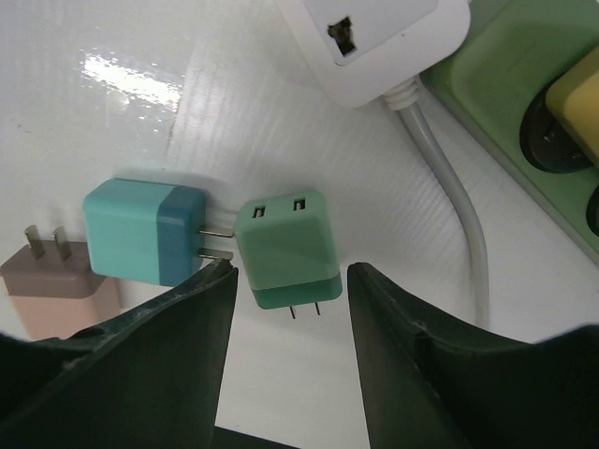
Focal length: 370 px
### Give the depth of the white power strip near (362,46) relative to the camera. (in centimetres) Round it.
11cm

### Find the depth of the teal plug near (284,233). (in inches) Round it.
6in

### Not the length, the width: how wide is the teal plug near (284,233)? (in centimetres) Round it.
4cm

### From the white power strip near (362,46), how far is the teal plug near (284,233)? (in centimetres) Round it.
7cm

